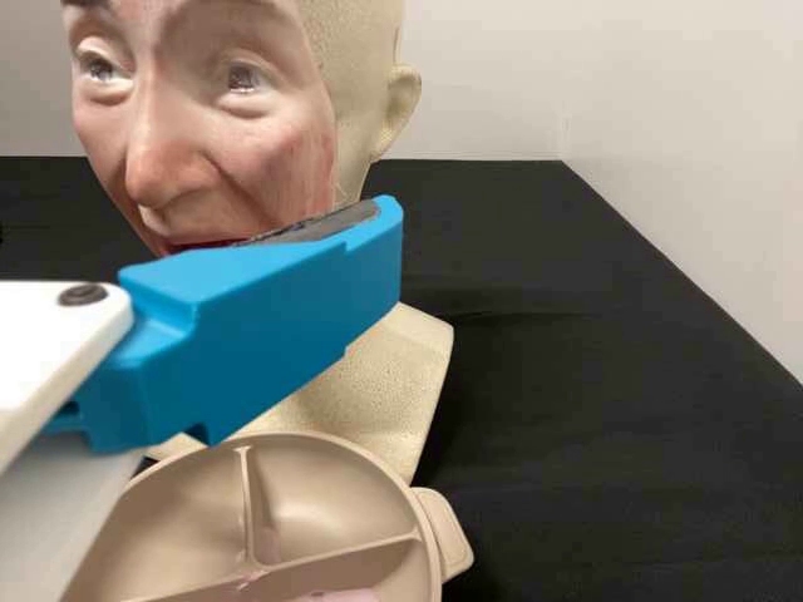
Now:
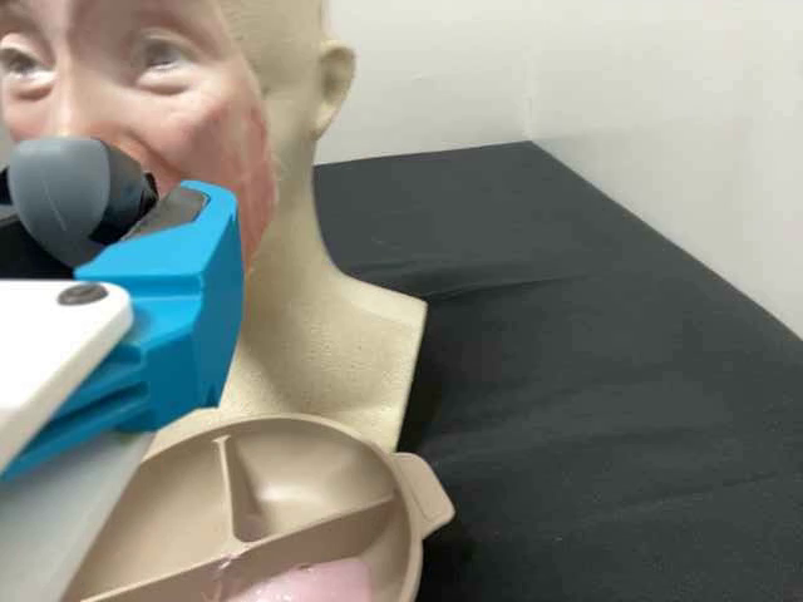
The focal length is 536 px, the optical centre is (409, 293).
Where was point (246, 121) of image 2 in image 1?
[318, 149]
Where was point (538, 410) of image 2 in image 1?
[557, 452]
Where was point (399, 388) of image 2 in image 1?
[423, 416]
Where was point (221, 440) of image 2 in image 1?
[242, 450]
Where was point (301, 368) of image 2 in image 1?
[329, 385]
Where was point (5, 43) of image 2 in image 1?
[85, 45]
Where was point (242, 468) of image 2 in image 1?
[261, 481]
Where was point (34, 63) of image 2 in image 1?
[114, 69]
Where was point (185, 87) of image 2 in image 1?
[264, 112]
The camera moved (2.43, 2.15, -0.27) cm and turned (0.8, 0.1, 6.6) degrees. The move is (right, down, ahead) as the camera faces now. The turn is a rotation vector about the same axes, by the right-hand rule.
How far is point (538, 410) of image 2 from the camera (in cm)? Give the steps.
In image 1: (557, 452)
Lens distortion: small
Corrected for the turn = (557, 452) rotated by (-0.8, -0.1, -6.6) degrees = (574, 442)
Shift in x = 574 - 538 = 36 px
Pixels from centre = 574 - 409 = 165 px
Depth = (focal length * move right - pixels from centre * move ahead) / shift = (536 * 2.43 - 165 * (-0.27)) / 36 = (1302.48 - (-44.55)) / 36 = 1347.03 / 36 = 37.4 cm
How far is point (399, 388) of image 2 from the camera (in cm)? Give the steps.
In image 1: (423, 416)
Lens distortion: small
Corrected for the turn = (423, 416) rotated by (-0.8, -0.1, -6.6) degrees = (437, 421)
Shift in x = 437 - 399 = 38 px
Pixels from centre = 437 - 409 = 28 px
Depth = (focal length * move right - pixels from centre * move ahead) / shift = (536 * 2.43 - 28 * (-0.27)) / 38 = (1302.48 - (-7.56)) / 38 = 1310.04 / 38 = 34.5 cm
